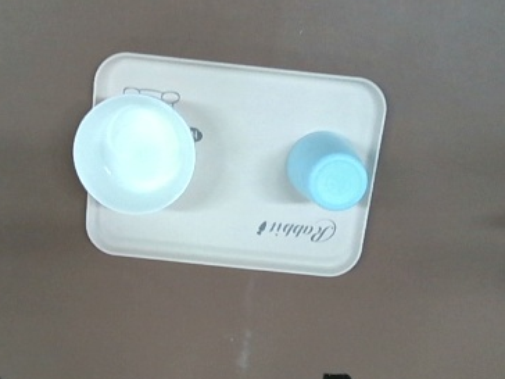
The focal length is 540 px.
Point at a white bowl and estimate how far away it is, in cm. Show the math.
Pixel: (135, 150)
Endpoints: (72, 154), (194, 154)
Apparent size = 194 − 72 = 122 px
Actual size ≈ 12.0 cm
Distance = focal length × actual size / apparent size = 540 × 12.0 / 122 = 53.1 cm
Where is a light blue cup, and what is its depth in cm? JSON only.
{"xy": [326, 170], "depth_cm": 48.9}
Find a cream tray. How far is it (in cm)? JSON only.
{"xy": [225, 240], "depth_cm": 60.0}
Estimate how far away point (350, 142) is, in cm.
57.4
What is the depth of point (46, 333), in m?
0.628
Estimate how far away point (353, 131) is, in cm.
57.2
